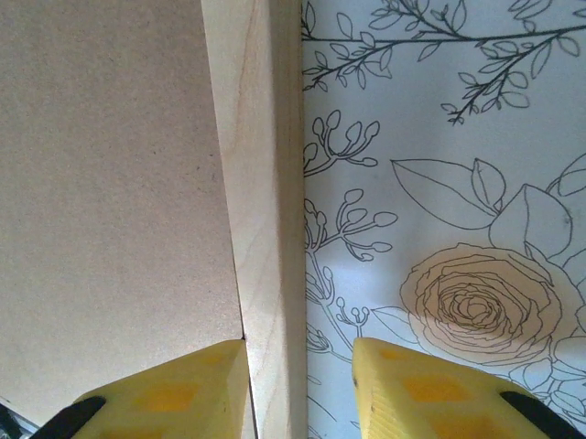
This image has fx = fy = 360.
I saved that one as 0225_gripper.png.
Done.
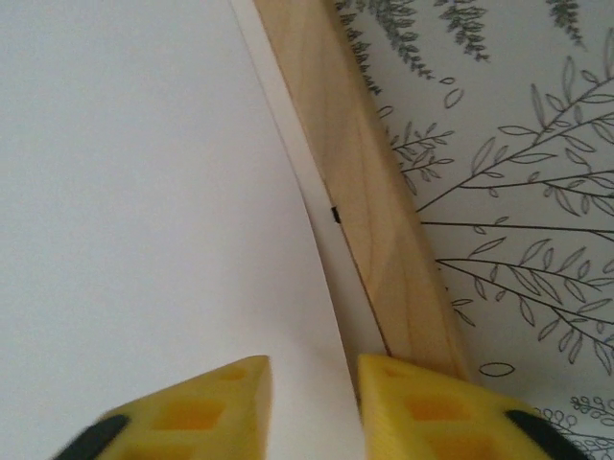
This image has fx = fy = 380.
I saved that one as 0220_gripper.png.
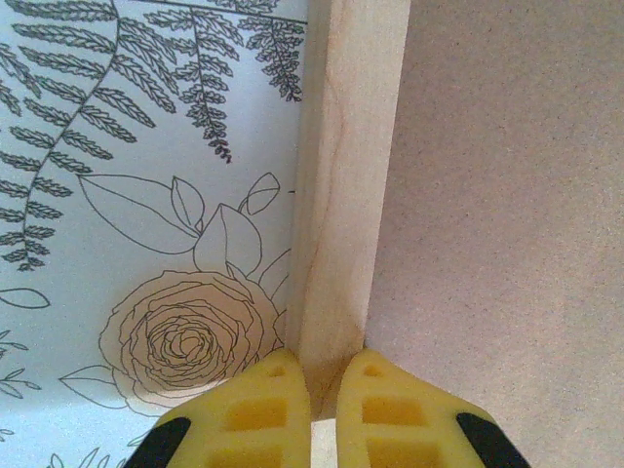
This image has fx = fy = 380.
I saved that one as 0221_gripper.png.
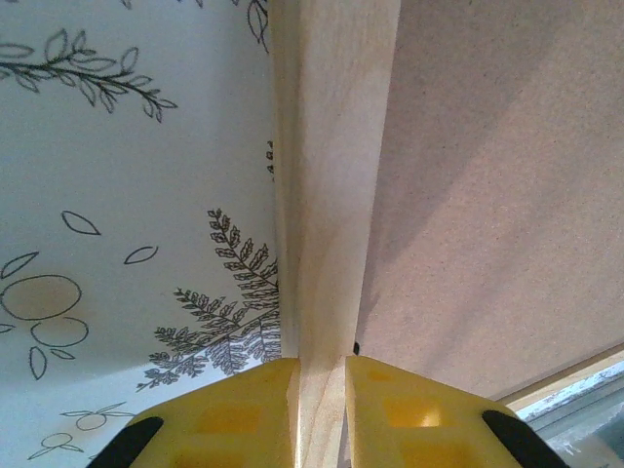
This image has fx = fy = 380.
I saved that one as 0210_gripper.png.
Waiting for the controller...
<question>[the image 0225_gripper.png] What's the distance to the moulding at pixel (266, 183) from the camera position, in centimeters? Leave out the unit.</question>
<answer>8</answer>
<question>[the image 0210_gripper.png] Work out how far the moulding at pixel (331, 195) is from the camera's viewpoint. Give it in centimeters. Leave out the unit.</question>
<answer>7</answer>
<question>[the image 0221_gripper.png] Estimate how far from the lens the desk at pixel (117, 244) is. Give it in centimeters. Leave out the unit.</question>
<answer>8</answer>
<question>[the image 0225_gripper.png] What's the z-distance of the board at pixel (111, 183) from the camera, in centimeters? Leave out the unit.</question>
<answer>13</answer>
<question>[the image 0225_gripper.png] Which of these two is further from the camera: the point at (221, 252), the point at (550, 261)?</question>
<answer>point at (221, 252)</answer>
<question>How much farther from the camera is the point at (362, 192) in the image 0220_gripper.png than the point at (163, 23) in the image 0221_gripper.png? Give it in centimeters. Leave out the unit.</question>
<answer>2</answer>
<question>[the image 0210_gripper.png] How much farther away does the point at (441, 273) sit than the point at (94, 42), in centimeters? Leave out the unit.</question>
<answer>6</answer>
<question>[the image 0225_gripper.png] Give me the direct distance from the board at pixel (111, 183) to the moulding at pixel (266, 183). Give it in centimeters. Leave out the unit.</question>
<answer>7</answer>
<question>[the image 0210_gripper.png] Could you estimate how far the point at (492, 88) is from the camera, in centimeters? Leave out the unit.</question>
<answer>8</answer>
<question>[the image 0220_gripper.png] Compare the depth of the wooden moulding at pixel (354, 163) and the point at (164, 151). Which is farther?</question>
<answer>point at (164, 151)</answer>
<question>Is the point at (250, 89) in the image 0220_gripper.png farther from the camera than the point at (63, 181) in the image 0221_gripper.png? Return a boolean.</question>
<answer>True</answer>
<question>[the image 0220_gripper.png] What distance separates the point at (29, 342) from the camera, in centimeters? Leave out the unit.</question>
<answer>18</answer>
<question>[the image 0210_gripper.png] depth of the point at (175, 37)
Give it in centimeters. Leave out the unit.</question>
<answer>6</answer>
